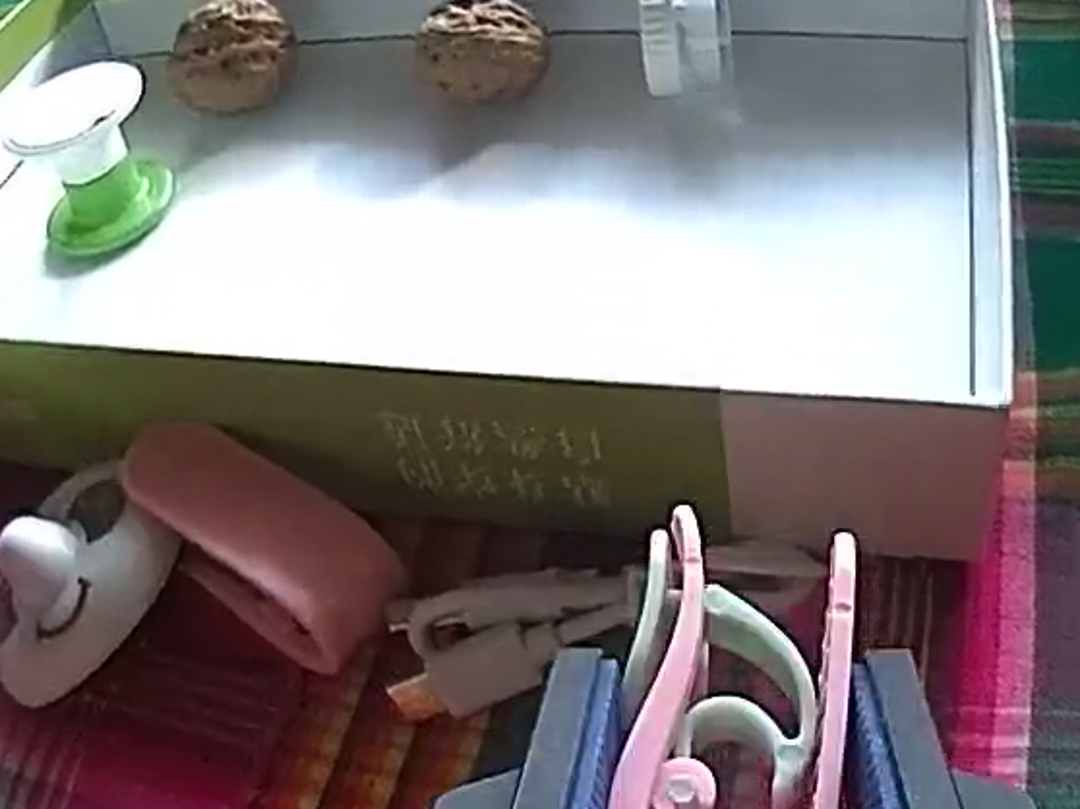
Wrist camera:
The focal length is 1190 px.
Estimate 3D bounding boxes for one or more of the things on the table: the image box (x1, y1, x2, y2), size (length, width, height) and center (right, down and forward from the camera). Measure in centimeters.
- pink case: [124, 424, 405, 674], [4.8, 1.9, 2.3], [-4.3, 2.3, 17.9] cm

